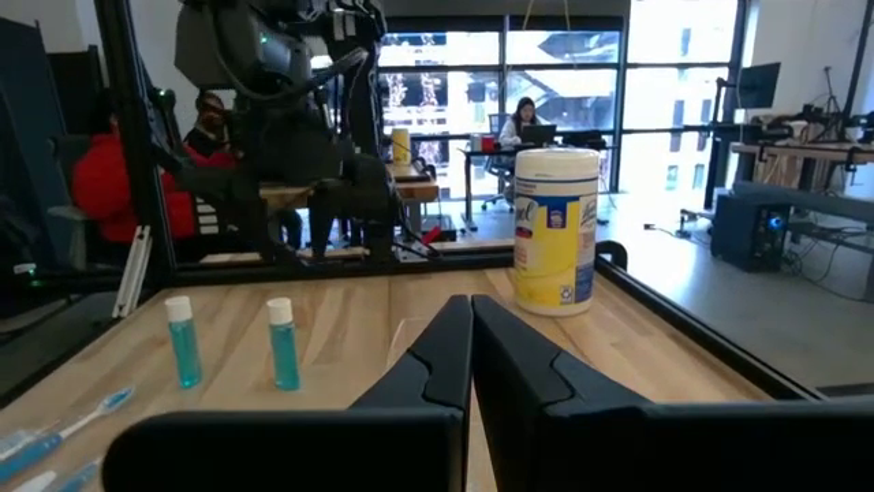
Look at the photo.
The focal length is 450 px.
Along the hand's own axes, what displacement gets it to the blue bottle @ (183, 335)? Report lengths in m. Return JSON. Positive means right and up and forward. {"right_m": -0.261, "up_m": -0.187, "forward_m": 0.283}
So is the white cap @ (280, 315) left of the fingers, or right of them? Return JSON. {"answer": "left"}
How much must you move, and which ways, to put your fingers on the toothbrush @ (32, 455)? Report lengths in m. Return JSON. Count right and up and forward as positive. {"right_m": -0.335, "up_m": -0.231, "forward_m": 0.176}
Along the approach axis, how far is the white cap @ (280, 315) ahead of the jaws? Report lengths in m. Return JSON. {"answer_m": 0.275}
